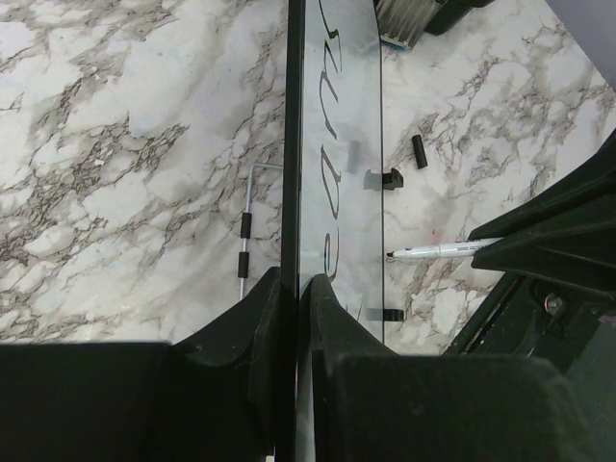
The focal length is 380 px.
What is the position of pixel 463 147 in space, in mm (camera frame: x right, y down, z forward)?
(198, -114, 486)

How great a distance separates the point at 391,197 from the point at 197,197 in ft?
0.716

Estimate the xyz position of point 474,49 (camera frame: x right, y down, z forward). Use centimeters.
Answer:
(22.5, -25.6, 51.4)

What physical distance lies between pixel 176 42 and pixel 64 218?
0.211 metres

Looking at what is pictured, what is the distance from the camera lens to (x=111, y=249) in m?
0.349

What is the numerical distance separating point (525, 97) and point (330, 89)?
472 mm

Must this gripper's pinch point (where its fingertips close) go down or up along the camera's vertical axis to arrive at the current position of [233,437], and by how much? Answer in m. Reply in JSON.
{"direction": "down", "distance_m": 0.018}

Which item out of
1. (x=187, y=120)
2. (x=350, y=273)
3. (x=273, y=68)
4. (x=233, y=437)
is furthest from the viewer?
(x=273, y=68)

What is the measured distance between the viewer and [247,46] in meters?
0.416

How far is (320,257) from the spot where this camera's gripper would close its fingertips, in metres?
0.016

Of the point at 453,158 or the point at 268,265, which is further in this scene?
the point at 453,158

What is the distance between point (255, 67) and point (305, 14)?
0.298 metres

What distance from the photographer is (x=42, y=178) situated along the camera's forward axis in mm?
340

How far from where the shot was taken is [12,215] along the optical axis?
33.0cm

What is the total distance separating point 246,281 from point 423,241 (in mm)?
213

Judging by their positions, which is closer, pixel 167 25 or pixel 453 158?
pixel 167 25

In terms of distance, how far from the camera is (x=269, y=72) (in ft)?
1.376

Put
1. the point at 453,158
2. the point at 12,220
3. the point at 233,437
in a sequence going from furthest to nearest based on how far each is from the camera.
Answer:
the point at 453,158
the point at 12,220
the point at 233,437

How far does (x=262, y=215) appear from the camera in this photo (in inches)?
15.57

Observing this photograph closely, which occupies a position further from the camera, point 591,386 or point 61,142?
point 591,386

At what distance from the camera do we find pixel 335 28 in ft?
0.647

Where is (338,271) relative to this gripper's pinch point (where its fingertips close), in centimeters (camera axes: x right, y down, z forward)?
(2.0, 0.0, 4.3)

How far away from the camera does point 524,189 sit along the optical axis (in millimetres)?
507

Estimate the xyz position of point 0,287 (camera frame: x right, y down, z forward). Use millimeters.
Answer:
(-266, 44, 320)

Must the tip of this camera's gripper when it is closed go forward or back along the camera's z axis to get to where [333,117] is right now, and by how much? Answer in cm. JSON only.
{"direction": "forward", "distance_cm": 4.0}

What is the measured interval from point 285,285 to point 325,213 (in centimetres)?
5.4

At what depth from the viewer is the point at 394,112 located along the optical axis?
46.1 centimetres
